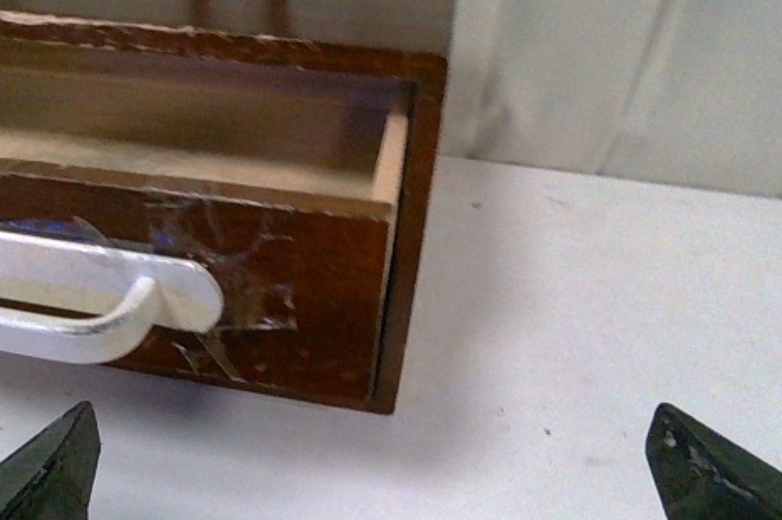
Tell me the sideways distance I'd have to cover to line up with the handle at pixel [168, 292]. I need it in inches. 2.1 to the left
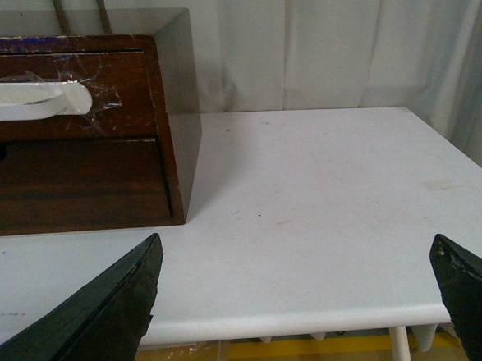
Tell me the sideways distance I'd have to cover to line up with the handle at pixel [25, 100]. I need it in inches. 8.7 to the left
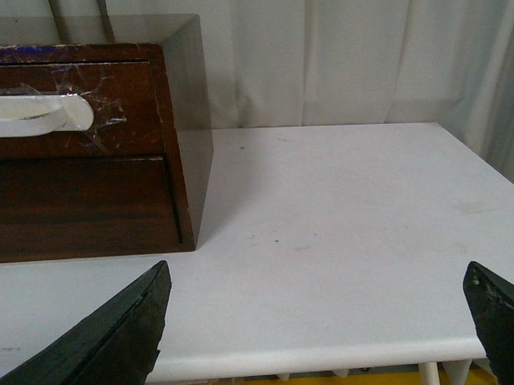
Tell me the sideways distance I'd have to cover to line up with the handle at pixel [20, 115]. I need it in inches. 8.7 to the left
